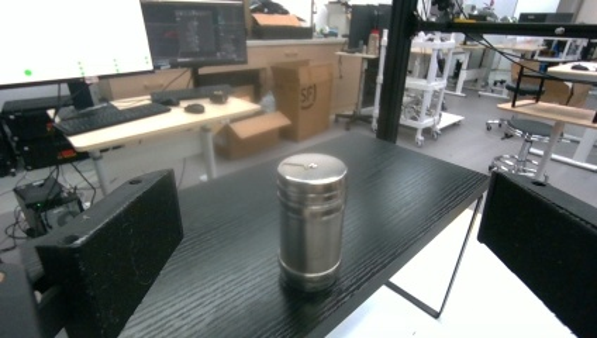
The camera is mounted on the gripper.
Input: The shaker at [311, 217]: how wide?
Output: 3.7 cm.
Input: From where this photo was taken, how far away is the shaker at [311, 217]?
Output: 16.8 cm.
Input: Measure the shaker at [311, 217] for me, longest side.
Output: 8.7 cm.
